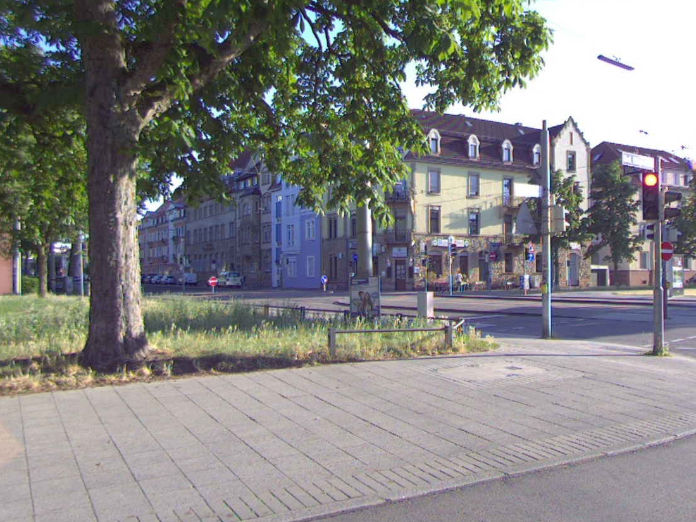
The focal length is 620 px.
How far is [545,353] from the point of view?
9387 millimetres

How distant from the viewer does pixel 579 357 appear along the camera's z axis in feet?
29.8

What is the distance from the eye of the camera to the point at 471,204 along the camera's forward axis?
58537 millimetres

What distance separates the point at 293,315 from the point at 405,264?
42045 mm

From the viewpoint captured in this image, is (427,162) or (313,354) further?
(427,162)

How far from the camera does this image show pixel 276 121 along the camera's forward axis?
12206 millimetres

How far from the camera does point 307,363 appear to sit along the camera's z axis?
8.31 metres

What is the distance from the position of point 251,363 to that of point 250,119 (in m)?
6.17

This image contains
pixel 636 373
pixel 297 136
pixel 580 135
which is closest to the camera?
pixel 636 373

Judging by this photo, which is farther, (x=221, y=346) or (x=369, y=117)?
(x=369, y=117)

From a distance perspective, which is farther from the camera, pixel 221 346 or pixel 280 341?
pixel 280 341

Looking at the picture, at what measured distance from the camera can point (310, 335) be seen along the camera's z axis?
10.2 metres

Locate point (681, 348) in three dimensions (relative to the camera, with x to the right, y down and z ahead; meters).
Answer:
(6.20, 1.57, 11.11)

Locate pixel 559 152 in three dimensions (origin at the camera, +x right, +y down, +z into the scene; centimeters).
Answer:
(2231, -1103, 6397)

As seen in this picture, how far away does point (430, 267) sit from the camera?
56550 mm

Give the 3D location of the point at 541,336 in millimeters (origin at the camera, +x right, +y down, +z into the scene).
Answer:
(3918, 1483, 12344)

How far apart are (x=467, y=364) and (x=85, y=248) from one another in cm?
507

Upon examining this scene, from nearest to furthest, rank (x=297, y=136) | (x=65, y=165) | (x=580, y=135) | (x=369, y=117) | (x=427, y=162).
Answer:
1. (x=369, y=117)
2. (x=297, y=136)
3. (x=65, y=165)
4. (x=427, y=162)
5. (x=580, y=135)

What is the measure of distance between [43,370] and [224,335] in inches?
135

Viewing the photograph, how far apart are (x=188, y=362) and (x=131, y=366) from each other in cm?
67

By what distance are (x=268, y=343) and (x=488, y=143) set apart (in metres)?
55.4

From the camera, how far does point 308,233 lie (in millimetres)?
68406

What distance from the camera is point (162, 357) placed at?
314 inches
